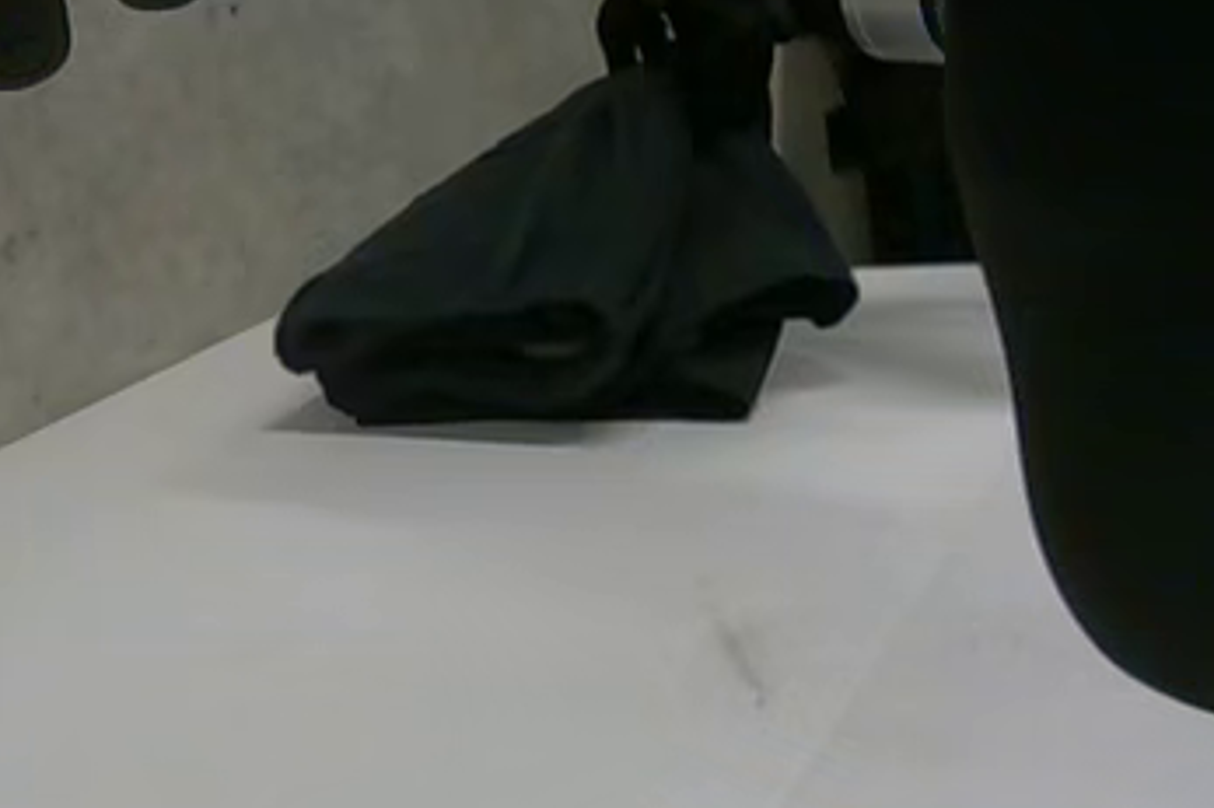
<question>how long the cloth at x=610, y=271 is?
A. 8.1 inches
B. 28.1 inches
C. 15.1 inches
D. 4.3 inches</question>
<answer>A</answer>
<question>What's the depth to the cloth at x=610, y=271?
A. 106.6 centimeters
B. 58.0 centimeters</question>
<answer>B</answer>
